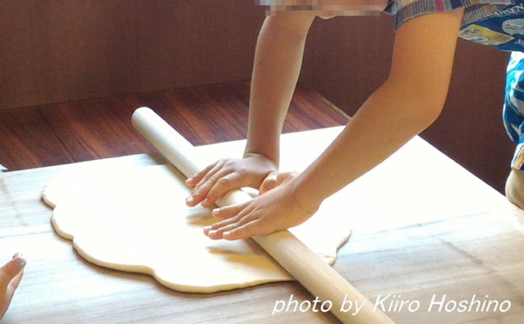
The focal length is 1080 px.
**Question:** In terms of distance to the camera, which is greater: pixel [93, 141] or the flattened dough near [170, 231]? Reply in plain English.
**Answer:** Given pixel [93, 141] and the flattened dough near [170, 231], the farther one from the lens is pixel [93, 141].

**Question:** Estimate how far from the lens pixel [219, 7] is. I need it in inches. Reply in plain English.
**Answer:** The camera is separated from pixel [219, 7] by 75.5 inches.

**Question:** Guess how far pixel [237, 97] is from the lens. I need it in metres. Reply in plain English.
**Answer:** Pixel [237, 97] appears at a camera distance of 1.903 metres.

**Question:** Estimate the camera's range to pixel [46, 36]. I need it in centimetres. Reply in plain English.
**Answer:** Pixel [46, 36] lies at roughly 180.0 centimetres from the camera.

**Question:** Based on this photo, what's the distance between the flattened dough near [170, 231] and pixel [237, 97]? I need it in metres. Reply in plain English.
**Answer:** The actual distance between the flattened dough near [170, 231] and pixel [237, 97] is close to 0.594 metres.

